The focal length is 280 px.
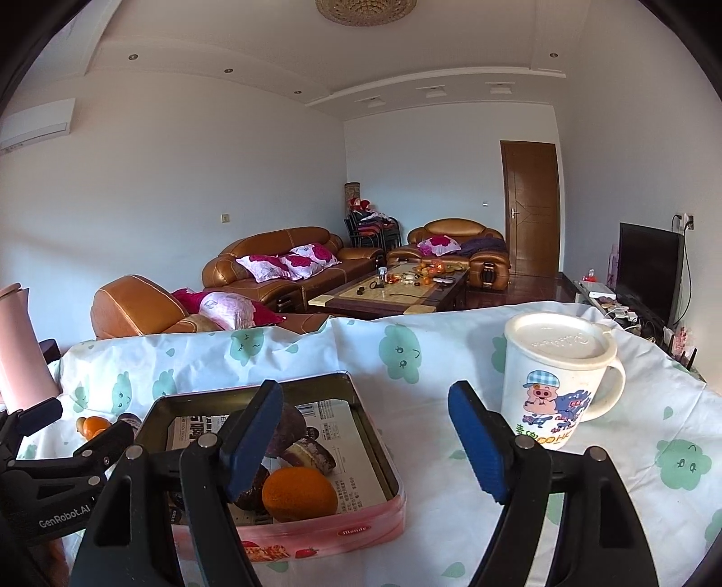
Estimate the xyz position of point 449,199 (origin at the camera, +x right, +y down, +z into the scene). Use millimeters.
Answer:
(1316, -1723, 3914)

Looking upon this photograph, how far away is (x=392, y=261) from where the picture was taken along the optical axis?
140.00 inches

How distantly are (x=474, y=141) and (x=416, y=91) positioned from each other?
1.176 metres

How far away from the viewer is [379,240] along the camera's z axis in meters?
3.994

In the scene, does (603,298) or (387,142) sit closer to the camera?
(603,298)

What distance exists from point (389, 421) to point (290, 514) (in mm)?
139

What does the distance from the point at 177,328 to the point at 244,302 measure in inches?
17.18

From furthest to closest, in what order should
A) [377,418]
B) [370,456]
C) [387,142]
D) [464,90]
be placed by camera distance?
[387,142] > [464,90] > [377,418] > [370,456]

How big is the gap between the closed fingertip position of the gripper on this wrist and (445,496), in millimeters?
114

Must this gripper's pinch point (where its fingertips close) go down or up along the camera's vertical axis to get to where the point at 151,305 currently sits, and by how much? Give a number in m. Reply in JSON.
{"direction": "up", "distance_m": 0.065}

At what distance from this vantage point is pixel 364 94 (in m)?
3.104

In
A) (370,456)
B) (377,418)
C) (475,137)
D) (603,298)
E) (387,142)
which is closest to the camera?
(370,456)

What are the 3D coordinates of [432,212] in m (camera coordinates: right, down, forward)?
(1.066, -1.544, 4.085)

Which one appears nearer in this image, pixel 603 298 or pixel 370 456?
pixel 370 456

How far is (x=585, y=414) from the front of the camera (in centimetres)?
17.7

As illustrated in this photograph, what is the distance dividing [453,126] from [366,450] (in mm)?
4659

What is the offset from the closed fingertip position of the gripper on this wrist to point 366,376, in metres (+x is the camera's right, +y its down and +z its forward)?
(0.001, 0.031, 0.149)

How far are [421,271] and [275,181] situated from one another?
7.539 feet

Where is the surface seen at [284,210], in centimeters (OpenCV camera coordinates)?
(-103.3, -130.8, 332.8)

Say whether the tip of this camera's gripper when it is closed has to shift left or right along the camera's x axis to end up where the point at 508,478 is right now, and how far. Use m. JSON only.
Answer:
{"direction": "right", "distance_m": 0.040}

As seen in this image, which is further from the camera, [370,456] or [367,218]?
[367,218]

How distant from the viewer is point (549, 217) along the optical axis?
335.9 centimetres

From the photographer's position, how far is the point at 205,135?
2.121 m

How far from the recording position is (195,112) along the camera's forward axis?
191.1 centimetres

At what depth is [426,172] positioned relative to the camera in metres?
3.925

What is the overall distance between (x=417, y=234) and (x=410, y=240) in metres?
0.138

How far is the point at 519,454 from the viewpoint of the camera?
0.065 metres
